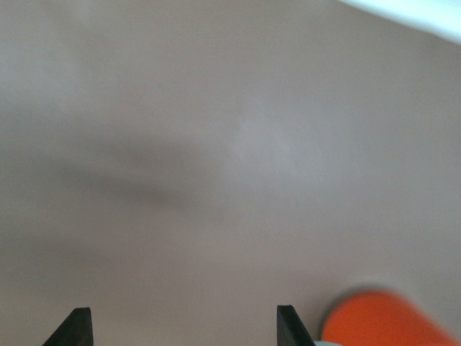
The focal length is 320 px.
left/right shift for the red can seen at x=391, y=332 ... Right: 27.0 cm.
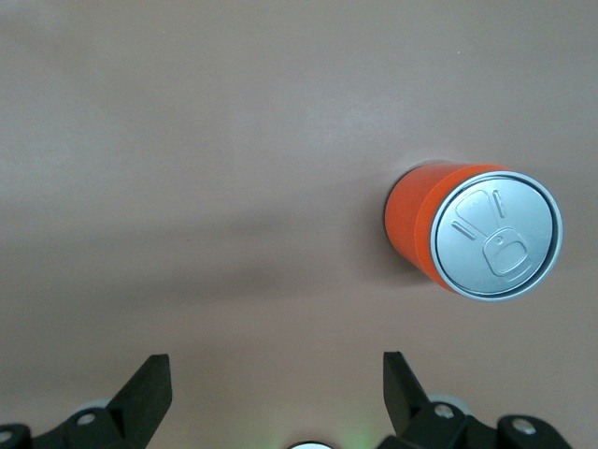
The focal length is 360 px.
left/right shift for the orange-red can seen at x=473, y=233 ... Right: 22.6 cm.
